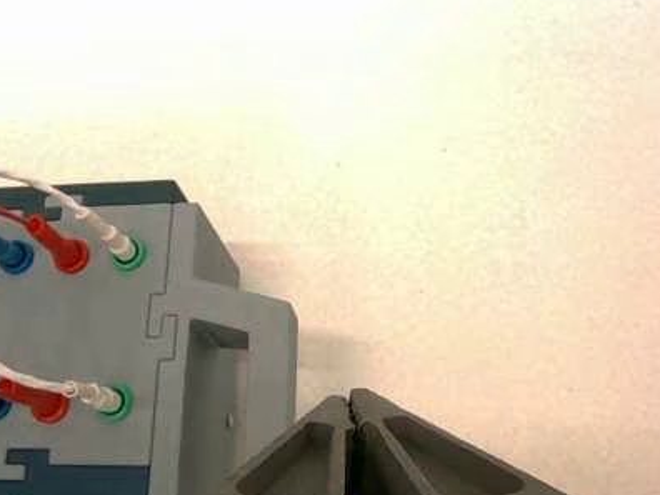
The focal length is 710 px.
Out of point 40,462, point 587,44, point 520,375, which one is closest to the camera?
point 40,462

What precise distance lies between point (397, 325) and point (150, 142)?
16.9 centimetres

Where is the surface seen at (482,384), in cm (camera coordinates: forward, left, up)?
(32.0, -6.9, -6.2)

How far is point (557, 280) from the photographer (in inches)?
13.19

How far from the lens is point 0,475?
239 millimetres

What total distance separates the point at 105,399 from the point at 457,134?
22.5 cm

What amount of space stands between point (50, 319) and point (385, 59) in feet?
0.750

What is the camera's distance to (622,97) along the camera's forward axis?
36.9 centimetres

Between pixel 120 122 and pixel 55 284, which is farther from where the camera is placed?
pixel 120 122

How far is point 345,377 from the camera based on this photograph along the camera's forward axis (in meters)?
0.327

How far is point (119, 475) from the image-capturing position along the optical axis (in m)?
0.235

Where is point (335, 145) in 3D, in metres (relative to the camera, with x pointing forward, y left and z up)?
(0.375, -0.003, 0.052)

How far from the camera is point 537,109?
1.219 feet

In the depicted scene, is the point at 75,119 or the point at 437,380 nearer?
the point at 437,380

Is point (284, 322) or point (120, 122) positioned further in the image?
point (120, 122)

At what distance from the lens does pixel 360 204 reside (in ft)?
1.185

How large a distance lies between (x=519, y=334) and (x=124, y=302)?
178 mm

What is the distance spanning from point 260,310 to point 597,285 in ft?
0.552

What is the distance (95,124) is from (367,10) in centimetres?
16.5

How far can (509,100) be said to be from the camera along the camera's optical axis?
0.375 meters

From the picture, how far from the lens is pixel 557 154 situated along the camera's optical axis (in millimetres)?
360

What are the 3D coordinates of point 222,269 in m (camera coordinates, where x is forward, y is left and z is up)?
(0.295, 0.045, -0.009)

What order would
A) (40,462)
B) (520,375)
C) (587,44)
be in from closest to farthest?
1. (40,462)
2. (520,375)
3. (587,44)
